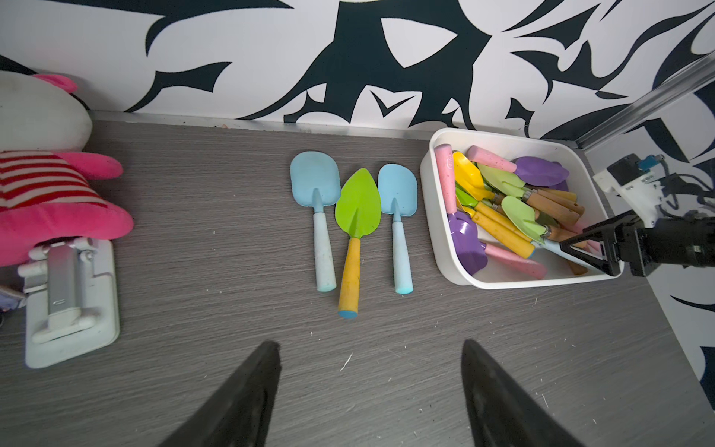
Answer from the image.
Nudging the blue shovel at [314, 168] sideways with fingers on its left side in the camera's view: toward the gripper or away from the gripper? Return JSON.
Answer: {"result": "toward the gripper"}
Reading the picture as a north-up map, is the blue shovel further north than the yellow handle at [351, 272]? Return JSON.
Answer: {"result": "yes"}
